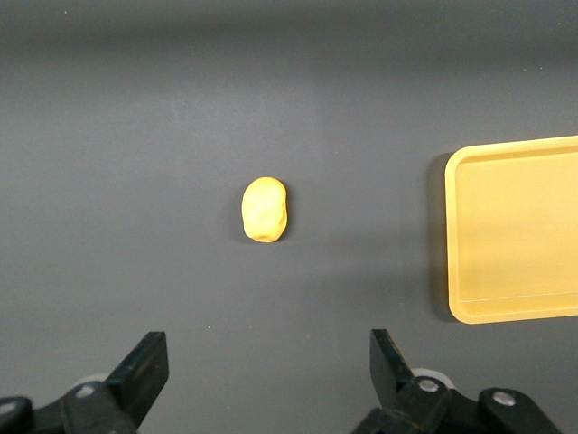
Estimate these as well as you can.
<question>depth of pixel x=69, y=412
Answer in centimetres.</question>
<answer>Looks like 9.6 centimetres.</answer>
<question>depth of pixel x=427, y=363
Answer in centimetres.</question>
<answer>Looks like 56.4 centimetres.</answer>
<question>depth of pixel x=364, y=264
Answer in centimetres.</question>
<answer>Looks like 54.1 centimetres.</answer>
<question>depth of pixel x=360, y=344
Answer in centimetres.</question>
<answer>Looks like 56.1 centimetres.</answer>
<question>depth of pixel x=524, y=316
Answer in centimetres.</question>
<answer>Looks like 52.2 centimetres.</answer>
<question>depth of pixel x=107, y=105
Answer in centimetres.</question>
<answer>Looks like 51.1 centimetres.</answer>
